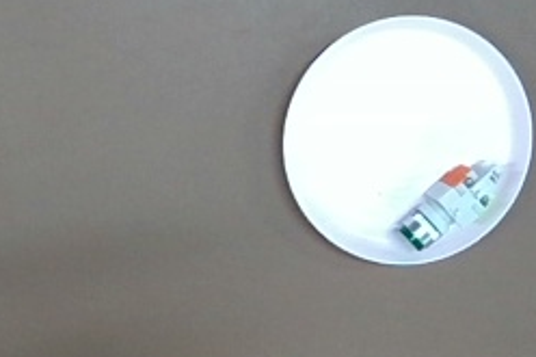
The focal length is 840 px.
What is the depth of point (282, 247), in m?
0.650
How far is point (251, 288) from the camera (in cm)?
65.5
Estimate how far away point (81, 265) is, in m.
0.655
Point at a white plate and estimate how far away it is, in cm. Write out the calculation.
Position in the image: (411, 98)
Opposite edges: (284, 139), (530, 139)
Size in pixels = 530 − 284 = 246 px
True size ≈ 18.3 cm
Distance = focal length × true size ÷ size in pixels = 840 × 18.3 ÷ 246 = 62.5 cm
